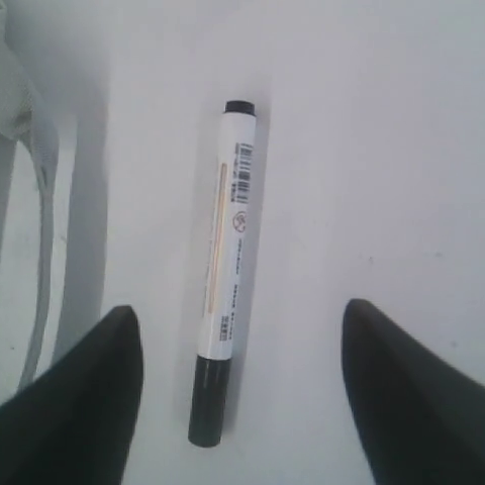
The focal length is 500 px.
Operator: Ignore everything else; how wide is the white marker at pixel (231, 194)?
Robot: 1.4 cm
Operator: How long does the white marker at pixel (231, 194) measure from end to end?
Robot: 13.8 cm
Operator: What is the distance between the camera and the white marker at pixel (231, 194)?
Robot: 20.6 cm
